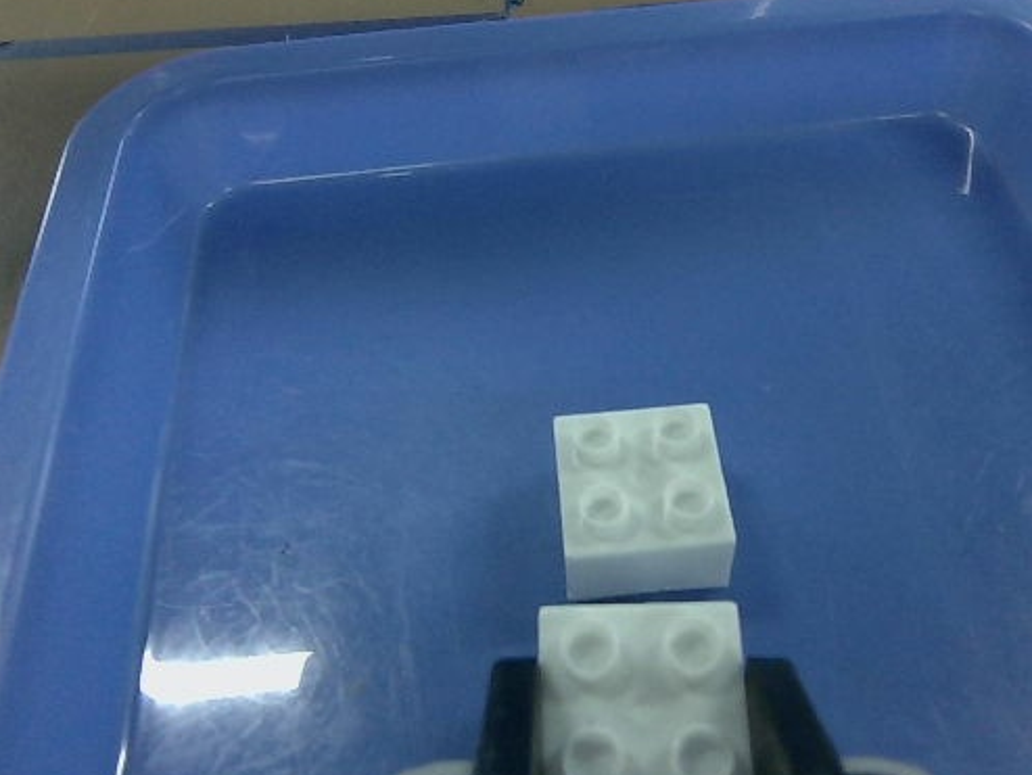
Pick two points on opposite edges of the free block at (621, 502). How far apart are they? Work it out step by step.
True size ≈ 3.2 cm
Edge pixels: (559, 508), (726, 494)
Size in the image = sqrt((726 - 559)^2 + (508 - 494)^2) = 168 px
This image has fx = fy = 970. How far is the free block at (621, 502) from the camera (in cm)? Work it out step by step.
Depth = focal length * true size / size in the image = 970 * 3.2 / 168 = 18.5 cm
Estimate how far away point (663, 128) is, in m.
0.274
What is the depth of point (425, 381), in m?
0.227
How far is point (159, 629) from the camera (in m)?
0.191
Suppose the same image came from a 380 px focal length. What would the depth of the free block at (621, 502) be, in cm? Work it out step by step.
Depth = focal length * true size / size in the image = 380 * 3.2 / 168 = 7.2 cm
